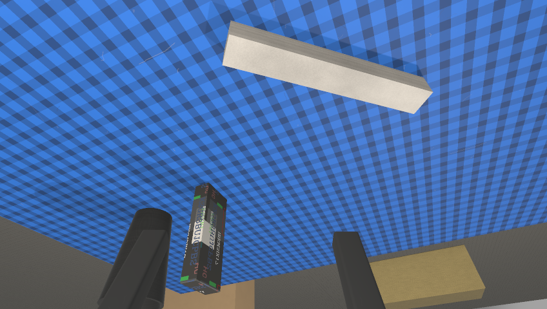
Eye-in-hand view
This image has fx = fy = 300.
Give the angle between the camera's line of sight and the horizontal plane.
Around 42°
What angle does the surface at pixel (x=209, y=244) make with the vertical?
Around 0°
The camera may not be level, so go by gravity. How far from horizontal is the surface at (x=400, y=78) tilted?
Around 90°
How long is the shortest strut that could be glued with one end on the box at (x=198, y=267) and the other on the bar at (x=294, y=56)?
Around 0.17 m
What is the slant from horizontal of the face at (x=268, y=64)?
Around 0°
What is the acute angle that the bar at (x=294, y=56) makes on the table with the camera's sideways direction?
Around 18°
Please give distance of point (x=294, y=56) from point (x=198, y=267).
Around 0.21 m
